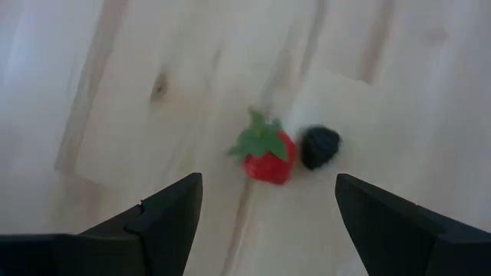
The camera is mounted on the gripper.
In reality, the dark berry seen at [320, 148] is 2.3 cm wide.
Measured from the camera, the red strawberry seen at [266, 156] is 14.0 cm away.
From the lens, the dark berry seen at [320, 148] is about 14.5 cm away.
